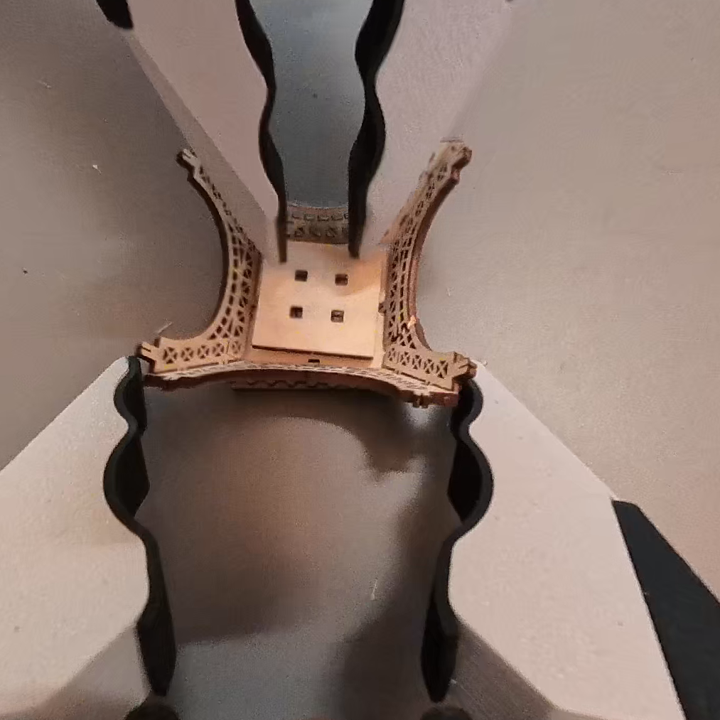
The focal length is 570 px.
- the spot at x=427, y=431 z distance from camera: 15.2 centimetres
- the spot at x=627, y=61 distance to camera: 19.6 centimetres
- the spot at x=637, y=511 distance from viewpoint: 9.0 centimetres
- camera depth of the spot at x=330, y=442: 15.1 centimetres
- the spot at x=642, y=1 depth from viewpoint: 20.5 centimetres
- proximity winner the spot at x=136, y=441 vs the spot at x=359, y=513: the spot at x=136, y=441
